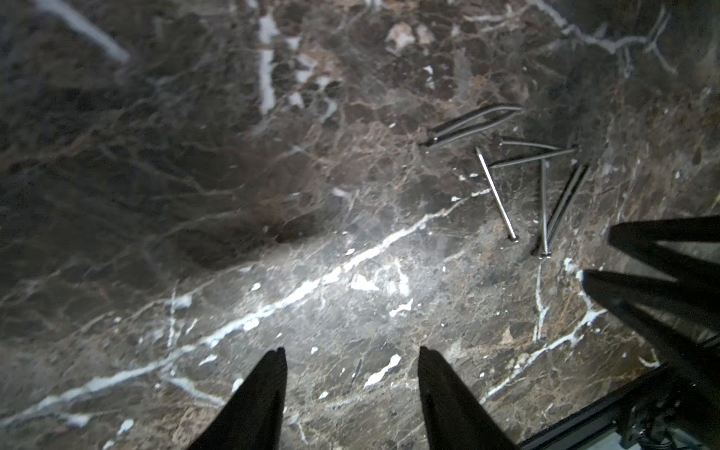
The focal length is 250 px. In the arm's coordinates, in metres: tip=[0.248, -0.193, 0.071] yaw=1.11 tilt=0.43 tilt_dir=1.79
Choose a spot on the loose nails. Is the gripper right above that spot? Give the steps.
Loose nails: at (494, 191)
Going straight down, the gripper lands at: (320, 290)
Gap right in the picture ~ 0.120 m
Gap up in the picture ~ 0.051 m
Picture right, in the arm's axes = (cos(yaw), sin(yaw)) = (cos(1.11), sin(1.11)) = (0.445, 0.896)
Picture up, in the arm's axes = (-sin(yaw), cos(yaw)) = (-0.896, 0.445)
Move = gap right * picture right + gap up * picture up = 0.120 * (0.445, 0.896) + 0.051 * (-0.896, 0.445) = (0.008, 0.130) m
Target = tip + move = (0.248, -0.193) + (0.008, 0.130) = (0.256, -0.063) m
Distance to move = sqrt(0.008**2 + 0.130**2) = 0.130 m
Lined up (within 0.02 m)? 0.130 >= 0.02, so no
